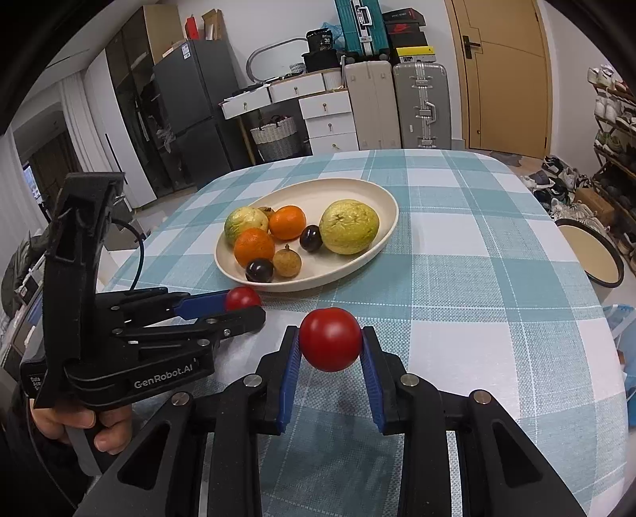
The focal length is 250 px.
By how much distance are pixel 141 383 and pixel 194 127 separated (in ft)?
8.219

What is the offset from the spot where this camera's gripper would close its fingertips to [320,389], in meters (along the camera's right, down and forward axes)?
(-0.006, 0.035, 0.011)

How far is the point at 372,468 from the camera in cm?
9.8

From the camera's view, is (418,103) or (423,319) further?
(418,103)

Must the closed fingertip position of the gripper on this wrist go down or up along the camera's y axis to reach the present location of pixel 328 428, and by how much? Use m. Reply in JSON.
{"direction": "down", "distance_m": 0.052}

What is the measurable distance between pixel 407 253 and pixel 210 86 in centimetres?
238.3

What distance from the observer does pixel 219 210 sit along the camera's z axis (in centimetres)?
39.7

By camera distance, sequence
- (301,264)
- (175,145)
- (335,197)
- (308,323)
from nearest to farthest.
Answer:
(308,323) → (301,264) → (335,197) → (175,145)

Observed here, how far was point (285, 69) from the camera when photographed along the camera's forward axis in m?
1.618

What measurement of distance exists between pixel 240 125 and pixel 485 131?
2346 millimetres

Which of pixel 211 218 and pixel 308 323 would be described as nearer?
pixel 308 323

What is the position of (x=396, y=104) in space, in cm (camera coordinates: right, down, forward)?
(46.6, -117.9, 134.3)

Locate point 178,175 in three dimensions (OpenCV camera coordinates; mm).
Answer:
(-1853, -1225, 2393)

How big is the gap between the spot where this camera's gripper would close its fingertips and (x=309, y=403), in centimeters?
4.5

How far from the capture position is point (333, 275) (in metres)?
0.180

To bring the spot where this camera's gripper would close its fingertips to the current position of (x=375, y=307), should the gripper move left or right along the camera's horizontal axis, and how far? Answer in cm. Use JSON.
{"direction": "right", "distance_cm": 3.3}

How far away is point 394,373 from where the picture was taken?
8.1 cm

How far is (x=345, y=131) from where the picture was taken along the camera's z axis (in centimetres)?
157.4

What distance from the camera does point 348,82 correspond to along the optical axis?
4.228ft

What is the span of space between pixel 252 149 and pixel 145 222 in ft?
5.328

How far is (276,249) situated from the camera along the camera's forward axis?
0.834ft

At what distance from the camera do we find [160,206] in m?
2.568

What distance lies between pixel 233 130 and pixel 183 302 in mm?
2318

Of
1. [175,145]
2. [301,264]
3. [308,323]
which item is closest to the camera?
[308,323]

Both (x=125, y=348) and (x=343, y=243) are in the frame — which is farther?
(x=343, y=243)

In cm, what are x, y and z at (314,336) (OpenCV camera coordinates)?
(-0.7, 2.7, 10.4)

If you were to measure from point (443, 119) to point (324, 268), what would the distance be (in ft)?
5.615
